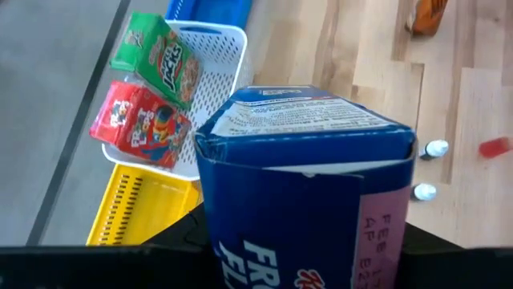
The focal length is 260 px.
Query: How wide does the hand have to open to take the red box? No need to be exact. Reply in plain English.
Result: It measures about 7 centimeters.
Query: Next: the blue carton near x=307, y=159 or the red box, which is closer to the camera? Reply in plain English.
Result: The closer one is the blue carton.
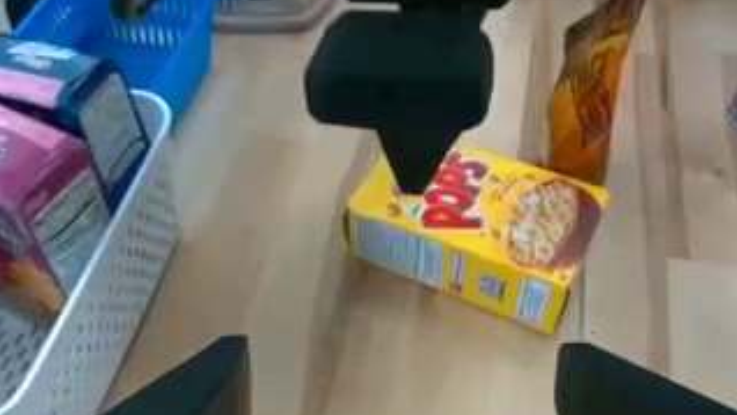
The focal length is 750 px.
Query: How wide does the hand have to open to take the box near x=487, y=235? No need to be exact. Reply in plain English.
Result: It measures about 8 centimeters.
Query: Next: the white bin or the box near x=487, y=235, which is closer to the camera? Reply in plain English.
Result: The closer one is the white bin.
